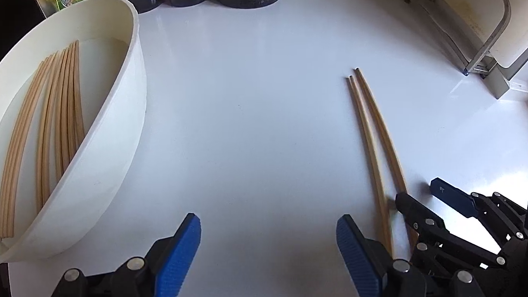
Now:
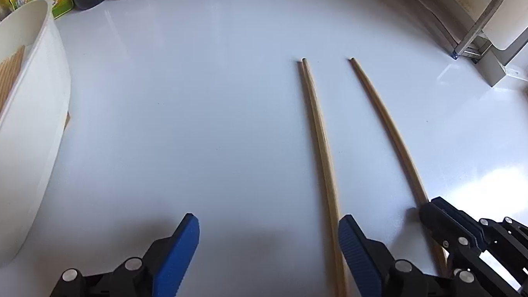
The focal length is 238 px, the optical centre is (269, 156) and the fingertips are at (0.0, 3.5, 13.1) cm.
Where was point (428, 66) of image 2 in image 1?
[440, 82]
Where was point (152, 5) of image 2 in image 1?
[206, 16]
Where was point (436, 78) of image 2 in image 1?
[447, 93]
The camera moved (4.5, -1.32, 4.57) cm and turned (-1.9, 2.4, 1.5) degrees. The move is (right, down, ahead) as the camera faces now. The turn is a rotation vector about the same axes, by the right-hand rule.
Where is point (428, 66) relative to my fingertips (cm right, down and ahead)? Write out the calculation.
In image 1: (440, 82)
Lens distortion: too large to triangulate
Depth ≈ 22.3 cm
Right of the camera ≈ 19.0 cm
Down from the camera ≈ -10.8 cm
From the fingertips = (right, down, depth) − fingertips = (19.0, -10.8, 22.3) − (0.0, 3.5, 13.1) = (19.0, -14.3, 9.2) cm
If I closed now, would that point be between the fingertips? no
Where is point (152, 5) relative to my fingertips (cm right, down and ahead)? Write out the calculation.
In image 1: (206, 16)
Lens distortion: too large to triangulate
Depth ≈ 21.5 cm
Right of the camera ≈ -13.8 cm
Down from the camera ≈ -17.8 cm
From the fingertips = (right, down, depth) − fingertips = (-13.8, -17.8, 21.5) − (0.0, 3.5, 13.1) = (-13.8, -21.3, 8.4) cm
If I closed now, would that point be between the fingertips? no
